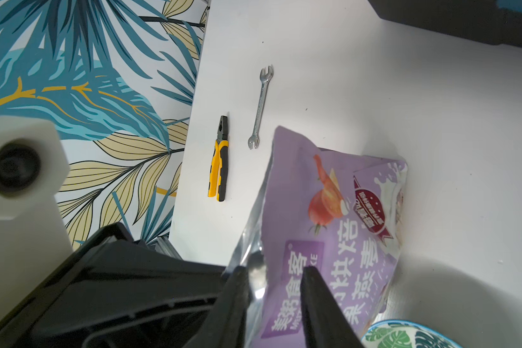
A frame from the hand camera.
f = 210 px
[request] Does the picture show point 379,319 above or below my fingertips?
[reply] In the picture, point 379,319 is below the fingertips.
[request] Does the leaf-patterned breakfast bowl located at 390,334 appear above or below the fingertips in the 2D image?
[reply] In the 2D image, the leaf-patterned breakfast bowl located at 390,334 is below the fingertips.
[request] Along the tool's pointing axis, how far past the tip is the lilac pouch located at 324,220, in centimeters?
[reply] Approx. 3.2 cm.
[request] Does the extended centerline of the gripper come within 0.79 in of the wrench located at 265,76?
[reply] no
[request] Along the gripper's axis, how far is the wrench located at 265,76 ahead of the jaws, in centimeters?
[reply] 36.6 cm in the pointing direction.
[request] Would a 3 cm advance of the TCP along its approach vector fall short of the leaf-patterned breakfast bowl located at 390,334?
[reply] yes
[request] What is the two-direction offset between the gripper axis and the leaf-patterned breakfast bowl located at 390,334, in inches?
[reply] Go 4.7 in right and 6.4 in down.
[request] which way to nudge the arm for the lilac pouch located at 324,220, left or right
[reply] Right, no doubt.
